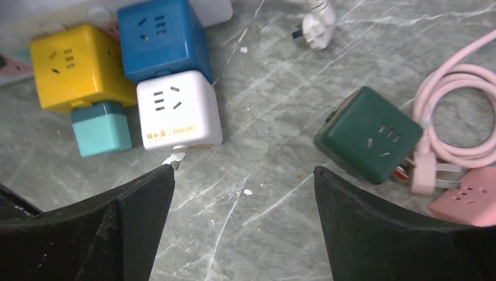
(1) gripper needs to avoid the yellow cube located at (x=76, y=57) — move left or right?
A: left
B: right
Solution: B: right
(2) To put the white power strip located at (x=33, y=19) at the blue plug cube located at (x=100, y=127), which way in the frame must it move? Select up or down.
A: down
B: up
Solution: A: down
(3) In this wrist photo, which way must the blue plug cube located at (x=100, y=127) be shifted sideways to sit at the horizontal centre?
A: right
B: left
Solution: A: right
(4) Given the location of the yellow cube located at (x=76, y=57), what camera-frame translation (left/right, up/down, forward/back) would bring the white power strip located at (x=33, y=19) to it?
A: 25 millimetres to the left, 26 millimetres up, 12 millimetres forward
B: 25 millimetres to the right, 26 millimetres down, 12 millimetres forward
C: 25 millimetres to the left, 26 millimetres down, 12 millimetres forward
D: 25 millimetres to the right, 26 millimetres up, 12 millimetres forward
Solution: B: 25 millimetres to the right, 26 millimetres down, 12 millimetres forward
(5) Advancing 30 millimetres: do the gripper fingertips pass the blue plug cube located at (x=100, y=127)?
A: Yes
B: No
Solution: B: No
